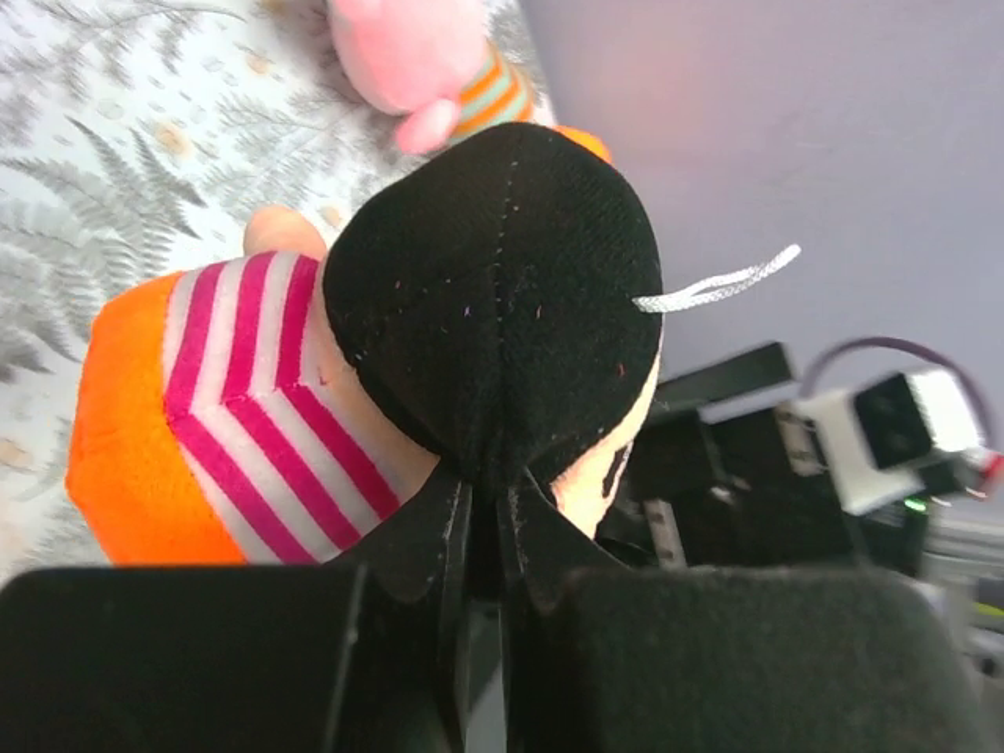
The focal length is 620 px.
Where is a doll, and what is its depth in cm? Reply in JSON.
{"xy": [276, 392], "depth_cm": 13.1}
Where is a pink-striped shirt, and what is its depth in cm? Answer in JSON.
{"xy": [284, 471], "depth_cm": 13.3}
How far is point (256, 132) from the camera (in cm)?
36.8
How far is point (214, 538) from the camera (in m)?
0.14
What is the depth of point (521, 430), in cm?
11.6
